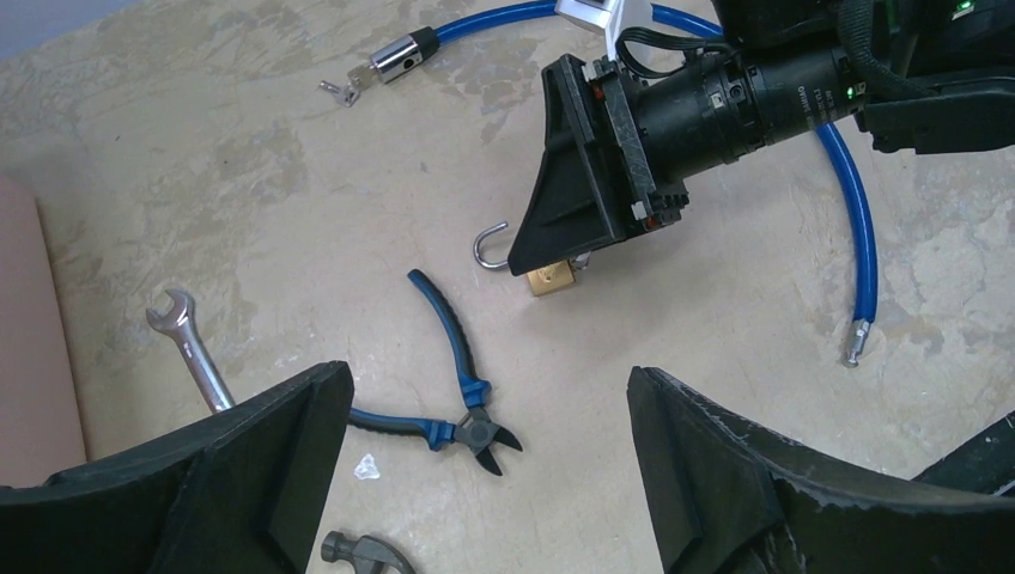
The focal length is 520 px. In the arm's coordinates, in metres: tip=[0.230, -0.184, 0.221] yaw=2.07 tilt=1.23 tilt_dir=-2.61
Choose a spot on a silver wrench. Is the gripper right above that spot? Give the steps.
Silver wrench: pixel (174, 323)
Going straight down, the gripper lands at: (529, 446)
Error right in the image ≈ -0.264 m
Error up in the image ≈ 0.087 m
Image right, in the arm's axes = (cos(yaw), sin(yaw)) = (cos(2.07), sin(2.07)) = (-0.479, 0.878)
Image up, in the arm's axes = (-sin(yaw), cos(yaw)) = (-0.878, -0.479)
Move = error right × image right + error up × image up = -0.264 × (-0.479, 0.878) + 0.087 × (-0.878, -0.479) = (0.050, -0.273) m
Target = tip + move = (0.230, -0.184) + (0.050, -0.273) = (0.280, -0.457) m
Distance to move = √(0.050² + (-0.273)²) = 0.278 m
Lined up (within 0.02 m)? 0.278 ≥ 0.02, so no
